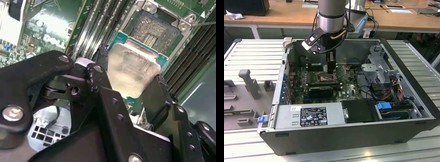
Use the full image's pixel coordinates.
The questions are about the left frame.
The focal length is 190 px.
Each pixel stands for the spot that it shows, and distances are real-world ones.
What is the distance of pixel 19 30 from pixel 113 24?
0.342 ft

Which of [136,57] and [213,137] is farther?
[136,57]

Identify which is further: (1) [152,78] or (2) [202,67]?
(2) [202,67]

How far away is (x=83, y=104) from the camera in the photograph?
4.20 inches

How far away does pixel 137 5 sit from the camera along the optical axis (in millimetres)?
199

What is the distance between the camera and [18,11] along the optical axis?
140 millimetres

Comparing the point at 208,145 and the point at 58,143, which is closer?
the point at 58,143

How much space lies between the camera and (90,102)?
97 mm

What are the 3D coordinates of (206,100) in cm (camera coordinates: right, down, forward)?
(12.2, 2.4, 22.6)

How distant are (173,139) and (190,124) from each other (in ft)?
0.09

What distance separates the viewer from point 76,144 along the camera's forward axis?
66mm

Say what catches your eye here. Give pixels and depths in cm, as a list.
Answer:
- cpu (132,64): 14.3 cm

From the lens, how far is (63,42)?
0.740ft

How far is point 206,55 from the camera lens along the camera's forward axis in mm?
230

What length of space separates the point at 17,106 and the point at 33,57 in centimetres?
3.6

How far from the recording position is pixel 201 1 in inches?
7.62

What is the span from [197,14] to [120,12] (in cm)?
8.7

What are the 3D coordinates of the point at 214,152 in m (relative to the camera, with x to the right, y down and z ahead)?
(0.055, 0.037, 0.094)
